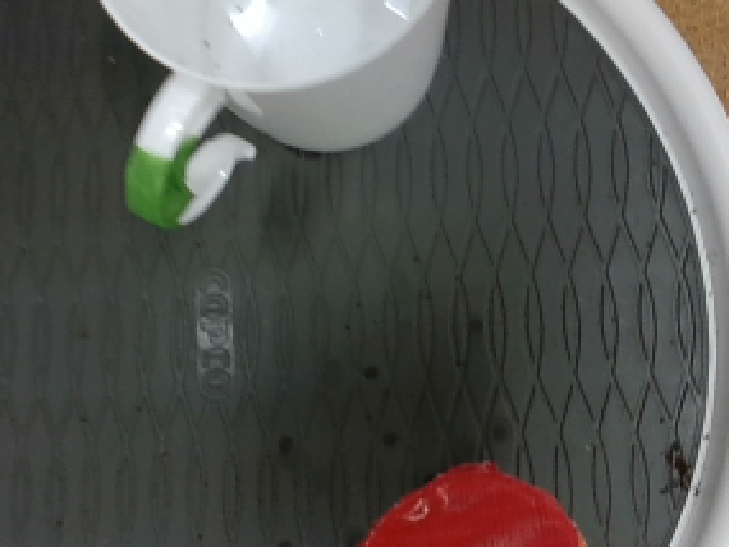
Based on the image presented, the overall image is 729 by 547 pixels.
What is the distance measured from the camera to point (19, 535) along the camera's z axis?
22.2 cm

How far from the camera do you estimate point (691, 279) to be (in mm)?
212

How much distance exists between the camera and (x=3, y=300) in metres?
0.229

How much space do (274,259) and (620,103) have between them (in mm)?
107

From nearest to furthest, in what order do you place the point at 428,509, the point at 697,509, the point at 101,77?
the point at 428,509 < the point at 697,509 < the point at 101,77

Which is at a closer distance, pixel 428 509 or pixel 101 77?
pixel 428 509

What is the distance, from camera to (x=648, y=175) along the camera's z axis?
8.50 inches

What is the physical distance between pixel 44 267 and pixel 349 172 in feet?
0.301

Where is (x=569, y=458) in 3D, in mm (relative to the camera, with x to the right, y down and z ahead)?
(55, 50, 211)

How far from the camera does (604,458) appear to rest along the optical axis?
0.689ft

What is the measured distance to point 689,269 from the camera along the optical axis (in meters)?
0.213

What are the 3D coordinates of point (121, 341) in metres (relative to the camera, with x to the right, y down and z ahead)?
(-0.069, 0.019, 0.225)

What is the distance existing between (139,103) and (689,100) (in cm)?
15.5

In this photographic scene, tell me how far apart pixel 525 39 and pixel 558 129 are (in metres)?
0.028

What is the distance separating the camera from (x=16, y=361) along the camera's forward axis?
0.743 ft

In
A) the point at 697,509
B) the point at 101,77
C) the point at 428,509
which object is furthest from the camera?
the point at 101,77

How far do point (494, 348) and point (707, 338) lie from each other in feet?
0.185

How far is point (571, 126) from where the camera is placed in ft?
0.720

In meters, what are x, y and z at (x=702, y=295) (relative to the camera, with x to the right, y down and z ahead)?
(0.091, 0.006, 0.211)

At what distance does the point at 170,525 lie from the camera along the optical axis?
219 mm

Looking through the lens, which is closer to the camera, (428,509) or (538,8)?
(428,509)

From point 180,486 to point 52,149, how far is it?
0.342 feet
